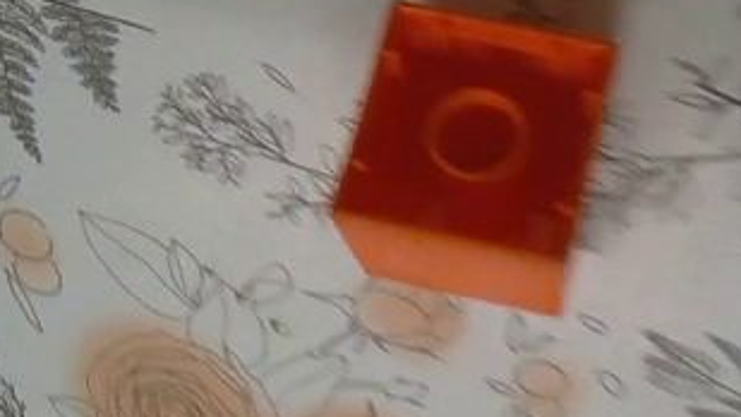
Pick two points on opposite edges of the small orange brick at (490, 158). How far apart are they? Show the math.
Real size ≈ 3.0 cm
Opposite edges: (356, 129), (585, 179)
Size in pixels = √((585 - 356)² + (179 - 129)²) = 234 px
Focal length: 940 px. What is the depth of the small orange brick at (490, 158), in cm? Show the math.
Distance from the camera = focal length × real size / size in pixels = 940 × 3.0 / 234 = 12.1 cm
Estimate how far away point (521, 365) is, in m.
0.163
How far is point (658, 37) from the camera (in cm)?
13.1
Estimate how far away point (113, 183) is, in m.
0.161
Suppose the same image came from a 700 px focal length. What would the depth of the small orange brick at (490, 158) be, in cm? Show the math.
Distance from the camera = focal length × real size / size in pixels = 700 × 3.0 / 234 = 9.0 cm
